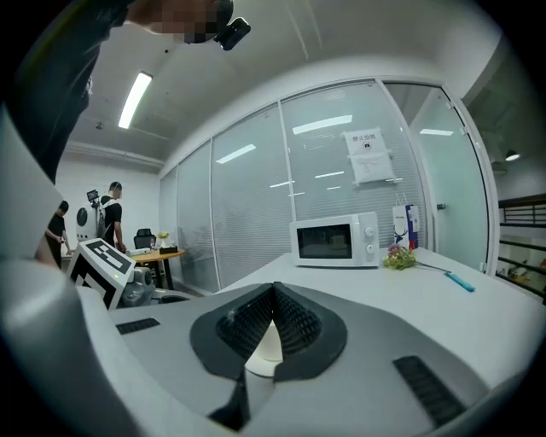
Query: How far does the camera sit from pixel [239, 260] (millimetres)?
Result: About 1360 mm
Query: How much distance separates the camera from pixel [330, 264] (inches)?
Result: About 22.7 in
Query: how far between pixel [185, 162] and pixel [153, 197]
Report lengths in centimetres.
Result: About 153.8 cm
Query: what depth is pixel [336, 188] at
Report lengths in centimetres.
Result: About 93.5 cm
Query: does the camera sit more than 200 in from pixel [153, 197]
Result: No
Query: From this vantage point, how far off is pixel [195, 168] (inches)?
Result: About 69.7 in
